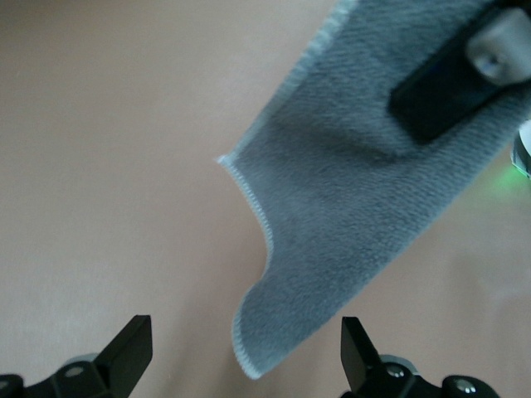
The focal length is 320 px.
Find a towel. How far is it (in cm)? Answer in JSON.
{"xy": [336, 182], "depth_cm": 14.5}
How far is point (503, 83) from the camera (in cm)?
9.5
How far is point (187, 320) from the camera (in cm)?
33.9
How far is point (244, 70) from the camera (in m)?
0.51
